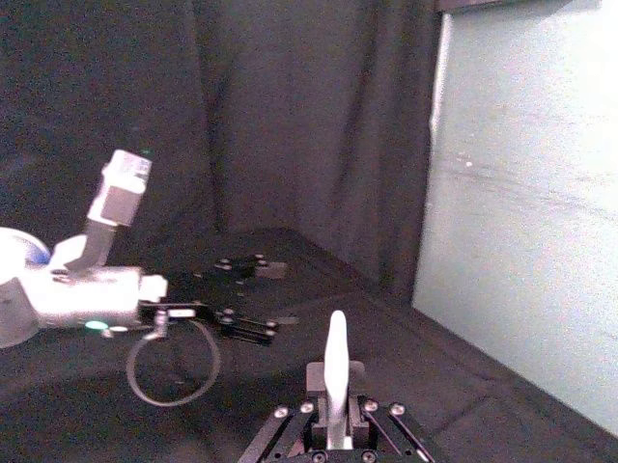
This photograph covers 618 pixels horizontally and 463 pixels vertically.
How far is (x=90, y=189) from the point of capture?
72.3cm

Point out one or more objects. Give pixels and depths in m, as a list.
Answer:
- spoon handle (337, 362): 0.144 m

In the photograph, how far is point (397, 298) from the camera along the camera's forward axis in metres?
0.613

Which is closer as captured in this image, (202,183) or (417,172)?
(202,183)

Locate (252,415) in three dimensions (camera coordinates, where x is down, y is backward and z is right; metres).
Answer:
(0.189, -0.390, -0.057)

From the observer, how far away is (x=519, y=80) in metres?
0.684

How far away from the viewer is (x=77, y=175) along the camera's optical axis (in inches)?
27.77

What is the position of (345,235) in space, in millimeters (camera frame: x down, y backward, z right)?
(9, -934, 90)

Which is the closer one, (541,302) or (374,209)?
(541,302)

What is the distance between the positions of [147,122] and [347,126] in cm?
40.9

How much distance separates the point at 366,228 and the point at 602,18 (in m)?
0.565

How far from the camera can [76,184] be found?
0.711m

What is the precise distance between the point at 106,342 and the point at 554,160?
2.488 feet

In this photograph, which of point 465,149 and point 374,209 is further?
point 374,209

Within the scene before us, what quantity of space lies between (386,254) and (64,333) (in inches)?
27.05

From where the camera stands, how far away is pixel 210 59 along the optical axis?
715mm

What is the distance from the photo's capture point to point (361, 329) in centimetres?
53.5

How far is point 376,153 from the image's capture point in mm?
867
